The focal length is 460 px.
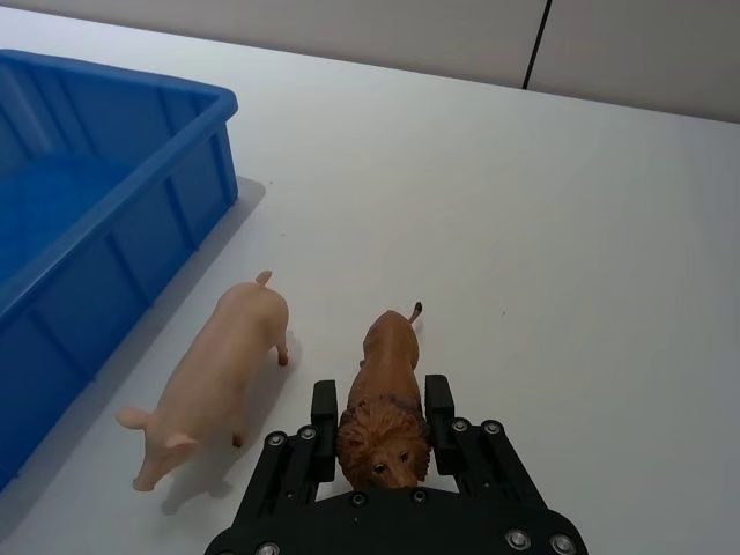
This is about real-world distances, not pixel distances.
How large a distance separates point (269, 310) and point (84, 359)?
0.092 m

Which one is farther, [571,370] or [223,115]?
[223,115]

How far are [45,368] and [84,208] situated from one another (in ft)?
0.487

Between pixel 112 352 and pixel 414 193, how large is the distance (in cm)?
21.3

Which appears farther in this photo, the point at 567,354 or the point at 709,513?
the point at 567,354

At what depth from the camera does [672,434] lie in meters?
0.209

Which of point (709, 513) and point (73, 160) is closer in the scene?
point (709, 513)

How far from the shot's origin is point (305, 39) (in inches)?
18.87

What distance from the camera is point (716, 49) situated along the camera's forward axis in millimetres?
384

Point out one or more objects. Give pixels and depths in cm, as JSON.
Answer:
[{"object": "lion", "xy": [390, 348], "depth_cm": 17.1}]

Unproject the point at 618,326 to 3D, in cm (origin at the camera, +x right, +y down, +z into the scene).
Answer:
(13.9, 2.7, 25.0)

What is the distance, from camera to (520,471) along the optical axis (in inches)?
5.06

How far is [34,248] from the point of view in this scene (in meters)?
0.271

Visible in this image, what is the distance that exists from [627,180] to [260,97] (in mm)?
317

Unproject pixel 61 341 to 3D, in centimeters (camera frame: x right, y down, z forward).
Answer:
(-12.9, 2.7, 19.0)

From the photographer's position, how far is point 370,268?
0.274m

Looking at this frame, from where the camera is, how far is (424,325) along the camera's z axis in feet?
0.811

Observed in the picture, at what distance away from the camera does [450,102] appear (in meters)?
0.420
